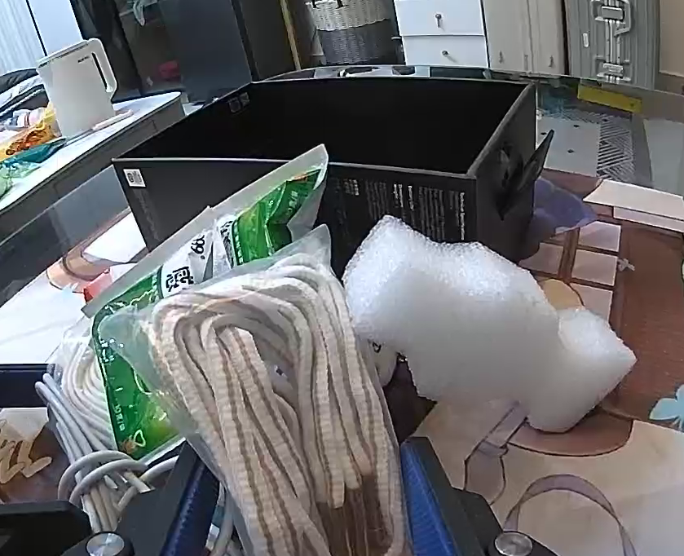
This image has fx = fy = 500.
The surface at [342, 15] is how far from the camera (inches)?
73 in
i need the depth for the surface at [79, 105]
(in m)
1.01 m
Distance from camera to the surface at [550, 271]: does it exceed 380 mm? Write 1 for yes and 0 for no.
0
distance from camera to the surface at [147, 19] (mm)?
2372 mm
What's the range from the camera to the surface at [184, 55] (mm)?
2323 mm
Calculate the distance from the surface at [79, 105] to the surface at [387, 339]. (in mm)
1170 mm
